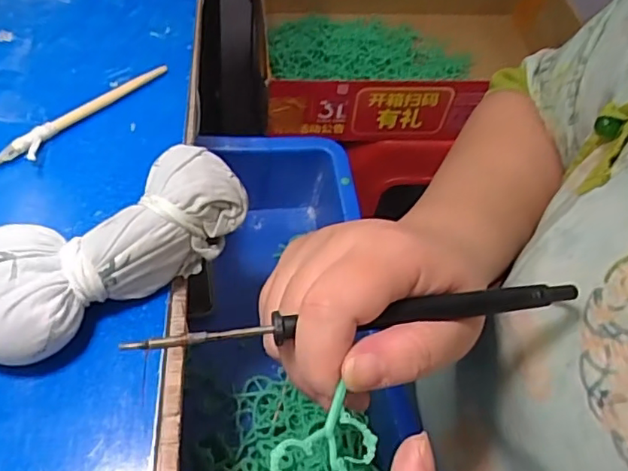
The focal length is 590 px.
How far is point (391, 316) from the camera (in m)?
0.20
